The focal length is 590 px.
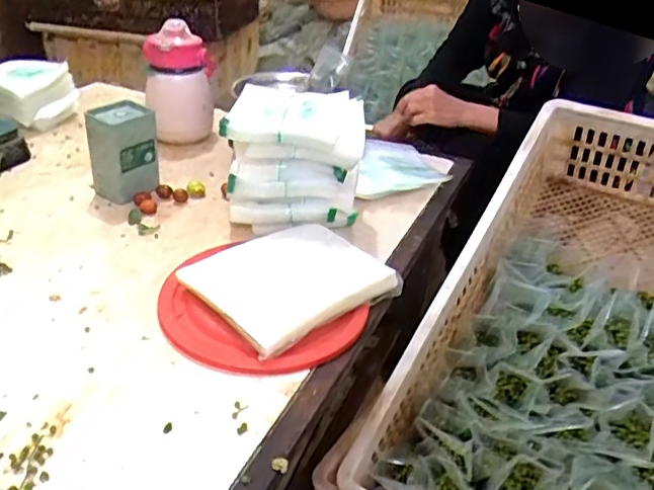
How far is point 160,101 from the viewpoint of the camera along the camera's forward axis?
1053 millimetres

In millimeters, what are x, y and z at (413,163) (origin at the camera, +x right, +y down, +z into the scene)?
(144, -136, 983)

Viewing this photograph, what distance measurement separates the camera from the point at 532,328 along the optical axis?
0.75 m

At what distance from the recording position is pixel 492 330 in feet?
2.48

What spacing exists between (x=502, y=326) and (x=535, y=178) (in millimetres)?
278

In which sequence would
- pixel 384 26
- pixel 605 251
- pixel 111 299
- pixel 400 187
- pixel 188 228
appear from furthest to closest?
pixel 384 26 → pixel 605 251 → pixel 400 187 → pixel 188 228 → pixel 111 299

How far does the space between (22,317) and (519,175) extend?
0.66 metres

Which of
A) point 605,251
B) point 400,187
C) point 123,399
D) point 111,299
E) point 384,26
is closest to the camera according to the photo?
point 123,399

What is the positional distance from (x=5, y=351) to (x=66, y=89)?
0.64 meters

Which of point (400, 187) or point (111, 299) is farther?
point (400, 187)

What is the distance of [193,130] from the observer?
1058mm

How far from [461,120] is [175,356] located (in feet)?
2.36

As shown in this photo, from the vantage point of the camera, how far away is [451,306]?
2.529 feet

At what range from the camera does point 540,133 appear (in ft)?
2.66

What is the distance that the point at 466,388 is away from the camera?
704mm

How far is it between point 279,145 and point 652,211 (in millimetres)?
609

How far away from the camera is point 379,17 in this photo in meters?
2.17

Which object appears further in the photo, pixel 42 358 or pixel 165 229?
pixel 165 229

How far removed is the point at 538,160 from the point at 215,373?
58.5 centimetres

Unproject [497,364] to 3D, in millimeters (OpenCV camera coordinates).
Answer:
(211, 149, 729)

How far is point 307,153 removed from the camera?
730mm

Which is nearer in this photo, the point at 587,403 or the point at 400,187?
the point at 587,403

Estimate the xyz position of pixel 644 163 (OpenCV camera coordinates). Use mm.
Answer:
(471, -121, 873)
